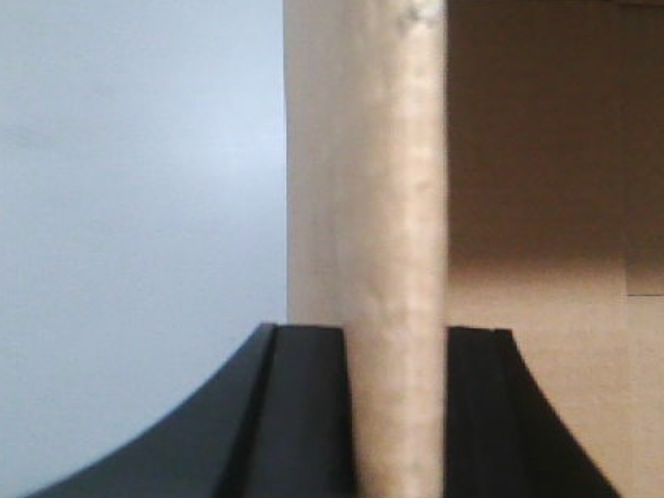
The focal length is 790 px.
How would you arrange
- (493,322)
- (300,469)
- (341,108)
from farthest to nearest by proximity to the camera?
(493,322)
(341,108)
(300,469)

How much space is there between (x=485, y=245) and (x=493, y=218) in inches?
0.48

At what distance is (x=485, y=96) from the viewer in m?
0.334

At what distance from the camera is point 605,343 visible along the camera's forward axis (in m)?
0.339

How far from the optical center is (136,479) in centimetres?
7.3

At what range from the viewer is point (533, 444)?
8.5 centimetres

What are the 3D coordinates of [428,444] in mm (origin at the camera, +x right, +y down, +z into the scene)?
(10, 20, 83)

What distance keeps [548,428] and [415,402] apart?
0.016 m

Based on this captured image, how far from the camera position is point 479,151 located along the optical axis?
1.092 ft

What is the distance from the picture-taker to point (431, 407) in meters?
0.085

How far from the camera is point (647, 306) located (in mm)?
343

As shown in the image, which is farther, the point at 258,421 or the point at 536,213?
the point at 536,213

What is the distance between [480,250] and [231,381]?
0.244 m

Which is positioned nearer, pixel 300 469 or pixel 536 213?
pixel 300 469

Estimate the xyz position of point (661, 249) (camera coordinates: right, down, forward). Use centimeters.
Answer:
(14.6, 0.0, 34.6)

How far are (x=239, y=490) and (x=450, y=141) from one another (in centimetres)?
27.3

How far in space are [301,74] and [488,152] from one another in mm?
188

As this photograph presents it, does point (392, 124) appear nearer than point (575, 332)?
Yes

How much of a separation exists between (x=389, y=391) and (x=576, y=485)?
0.070ft

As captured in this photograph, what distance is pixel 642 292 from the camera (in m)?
0.343

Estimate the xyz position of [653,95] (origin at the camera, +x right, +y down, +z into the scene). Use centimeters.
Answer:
(14.4, -6.9, 34.8)

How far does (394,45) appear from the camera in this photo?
8.9cm

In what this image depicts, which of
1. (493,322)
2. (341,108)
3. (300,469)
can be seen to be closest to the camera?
(300,469)
